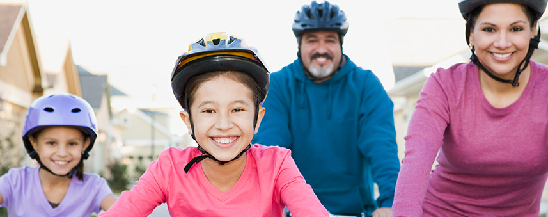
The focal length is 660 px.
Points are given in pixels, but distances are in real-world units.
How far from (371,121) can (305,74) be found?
2.14ft

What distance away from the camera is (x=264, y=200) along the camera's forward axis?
339cm

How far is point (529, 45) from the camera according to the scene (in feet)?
11.5

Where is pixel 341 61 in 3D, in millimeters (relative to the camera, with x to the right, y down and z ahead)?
(511, -355, 5039)

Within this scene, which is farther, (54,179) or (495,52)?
(54,179)

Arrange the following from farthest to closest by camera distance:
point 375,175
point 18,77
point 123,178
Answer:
point 123,178
point 18,77
point 375,175

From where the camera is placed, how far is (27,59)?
89.1 ft

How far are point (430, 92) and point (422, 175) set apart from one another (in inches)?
20.1

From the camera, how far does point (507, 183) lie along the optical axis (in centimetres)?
354

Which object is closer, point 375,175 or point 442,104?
point 442,104

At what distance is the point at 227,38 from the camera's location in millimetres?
3267

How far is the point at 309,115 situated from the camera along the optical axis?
16.2ft

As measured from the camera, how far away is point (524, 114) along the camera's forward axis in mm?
3422

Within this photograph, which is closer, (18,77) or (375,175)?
(375,175)

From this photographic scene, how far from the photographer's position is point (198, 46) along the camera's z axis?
3232mm

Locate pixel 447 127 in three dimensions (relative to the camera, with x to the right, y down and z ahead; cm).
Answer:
(94, 10, 357)

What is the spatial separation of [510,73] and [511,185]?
604mm

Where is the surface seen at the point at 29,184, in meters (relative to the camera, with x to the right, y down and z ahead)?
(-1.94, 0.61, 5.31)

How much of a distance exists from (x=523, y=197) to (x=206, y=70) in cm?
185

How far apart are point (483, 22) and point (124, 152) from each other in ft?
202

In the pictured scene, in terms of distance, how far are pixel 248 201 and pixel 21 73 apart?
24.8 m

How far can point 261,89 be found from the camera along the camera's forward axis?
345cm

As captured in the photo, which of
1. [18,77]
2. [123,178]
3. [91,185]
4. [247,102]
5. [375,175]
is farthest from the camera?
[123,178]
